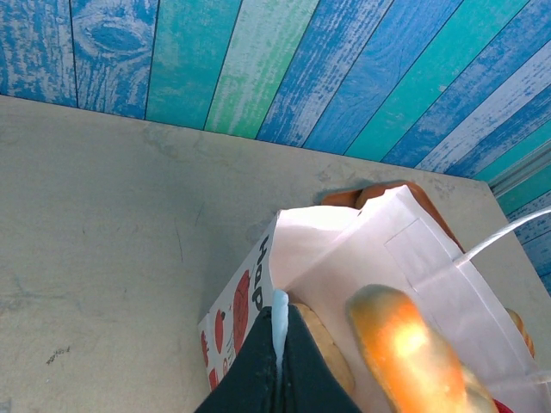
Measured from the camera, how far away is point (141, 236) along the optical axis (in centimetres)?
41.9

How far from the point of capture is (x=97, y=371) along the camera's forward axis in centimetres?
32.8

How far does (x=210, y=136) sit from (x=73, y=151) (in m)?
0.200

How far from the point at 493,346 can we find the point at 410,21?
43.9 cm

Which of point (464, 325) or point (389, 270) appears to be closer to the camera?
point (464, 325)

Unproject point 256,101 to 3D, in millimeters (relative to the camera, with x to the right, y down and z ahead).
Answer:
(-34, -172, 546)

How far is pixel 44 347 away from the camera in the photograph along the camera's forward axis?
322 millimetres

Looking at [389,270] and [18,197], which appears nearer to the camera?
[389,270]

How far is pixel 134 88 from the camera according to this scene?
0.491 meters

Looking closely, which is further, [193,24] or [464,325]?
[193,24]

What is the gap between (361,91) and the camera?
0.560m

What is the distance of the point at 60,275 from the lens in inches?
14.18

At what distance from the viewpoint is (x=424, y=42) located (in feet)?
1.639

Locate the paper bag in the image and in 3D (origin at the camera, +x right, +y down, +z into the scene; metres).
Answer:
[413, 249], at (0.099, 0.031, 0.243)

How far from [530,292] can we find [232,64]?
70.3 cm

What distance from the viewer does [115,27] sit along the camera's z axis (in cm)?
41.8

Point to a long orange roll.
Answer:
(405, 344)

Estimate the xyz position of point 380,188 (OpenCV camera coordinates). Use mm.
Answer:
(185, -32, 597)

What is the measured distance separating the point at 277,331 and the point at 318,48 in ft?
1.594
